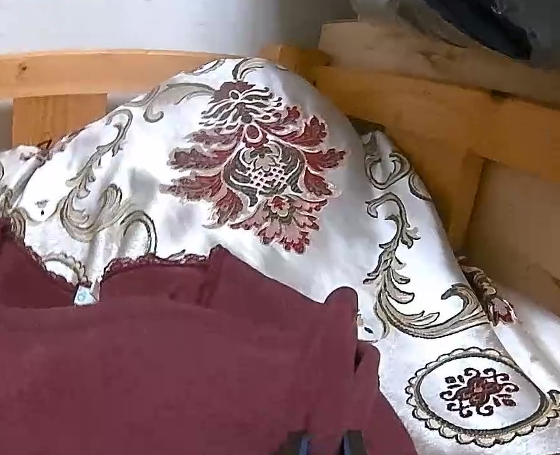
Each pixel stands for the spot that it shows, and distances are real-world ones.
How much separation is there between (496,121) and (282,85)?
0.724ft

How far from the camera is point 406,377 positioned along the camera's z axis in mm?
248

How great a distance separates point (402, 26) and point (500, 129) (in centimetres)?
15.1

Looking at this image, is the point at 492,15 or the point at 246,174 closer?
the point at 492,15

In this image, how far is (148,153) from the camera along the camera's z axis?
42.4cm

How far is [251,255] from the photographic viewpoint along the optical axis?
0.35m

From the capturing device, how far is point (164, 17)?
624 millimetres

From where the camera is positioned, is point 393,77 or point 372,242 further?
point 393,77

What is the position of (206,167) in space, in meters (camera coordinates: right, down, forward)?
(-0.061, -0.051, 0.399)

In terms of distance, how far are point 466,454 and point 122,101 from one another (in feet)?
1.80

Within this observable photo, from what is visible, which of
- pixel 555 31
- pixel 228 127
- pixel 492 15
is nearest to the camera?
pixel 555 31

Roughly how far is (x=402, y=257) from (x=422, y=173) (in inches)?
4.37

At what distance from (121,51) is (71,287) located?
1.162 ft

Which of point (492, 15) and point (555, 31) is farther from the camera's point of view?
point (492, 15)

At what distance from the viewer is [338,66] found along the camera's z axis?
622 millimetres

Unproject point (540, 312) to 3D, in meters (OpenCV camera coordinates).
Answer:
(0.180, 0.053, 0.301)

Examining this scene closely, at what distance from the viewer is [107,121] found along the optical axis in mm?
488

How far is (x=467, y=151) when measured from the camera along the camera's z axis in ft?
1.25

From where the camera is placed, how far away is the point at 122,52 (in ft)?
1.83

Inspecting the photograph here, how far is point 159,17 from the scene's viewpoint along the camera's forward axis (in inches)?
24.43

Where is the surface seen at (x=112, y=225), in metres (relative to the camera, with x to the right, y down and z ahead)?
(-0.129, -0.006, 0.363)

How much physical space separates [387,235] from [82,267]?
239mm

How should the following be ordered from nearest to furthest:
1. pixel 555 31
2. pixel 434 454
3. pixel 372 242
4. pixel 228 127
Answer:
pixel 434 454 < pixel 555 31 < pixel 372 242 < pixel 228 127
